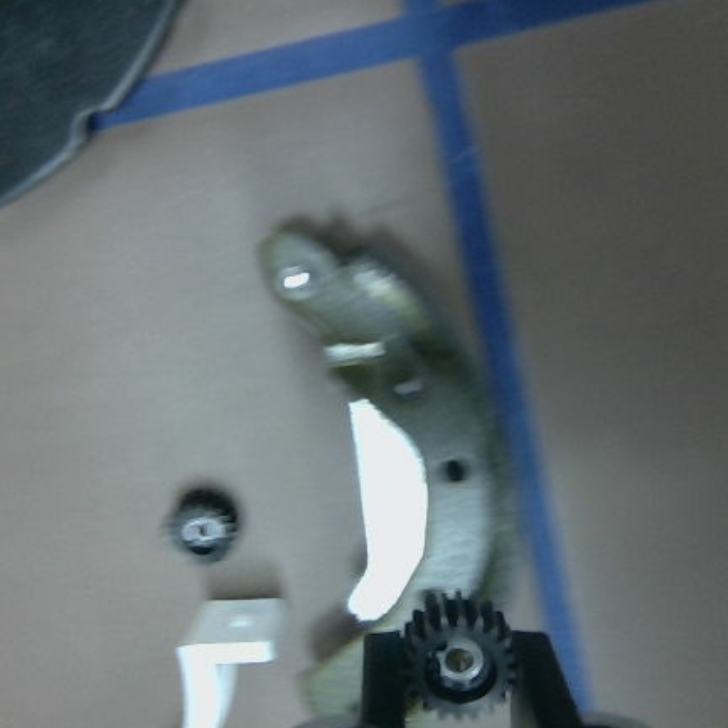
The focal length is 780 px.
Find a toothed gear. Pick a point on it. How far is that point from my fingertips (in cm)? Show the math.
Where the fingertips would meet: pixel (456, 681), depth ≈ 16.0 cm
Toothed gear: pixel (460, 659), depth ≈ 14.6 cm
Ahead = object depth - fingertip depth = 14.6 - 16.0 = -1.4 cm
Right of the fingertips ≈ 0.0 cm
Down from the fingertips ≈ -0.9 cm
Distance = √(ahead² + right² + down²) = √((-1.4)² + 0.0² + (-0.9)²) = 1.7 cm
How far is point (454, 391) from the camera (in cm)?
20.2
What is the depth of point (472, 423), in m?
0.204
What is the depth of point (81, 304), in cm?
22.3
